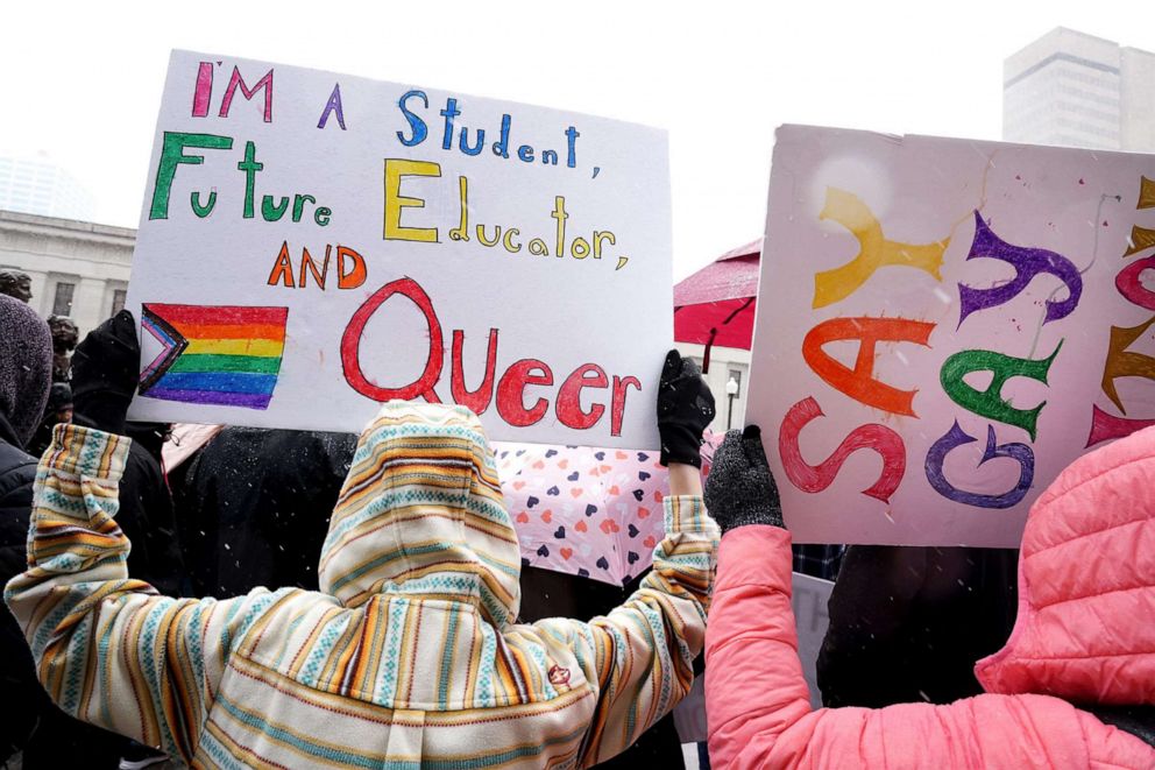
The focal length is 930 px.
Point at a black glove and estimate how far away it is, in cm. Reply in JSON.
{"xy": [106, 374], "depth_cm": 125.5}
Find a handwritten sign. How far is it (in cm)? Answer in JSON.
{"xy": [397, 256], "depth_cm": 143.3}
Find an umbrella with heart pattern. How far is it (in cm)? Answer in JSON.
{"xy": [585, 508], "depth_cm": 214.6}
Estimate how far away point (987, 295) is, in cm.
132.6
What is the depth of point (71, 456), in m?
1.075
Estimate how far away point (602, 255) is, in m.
1.487
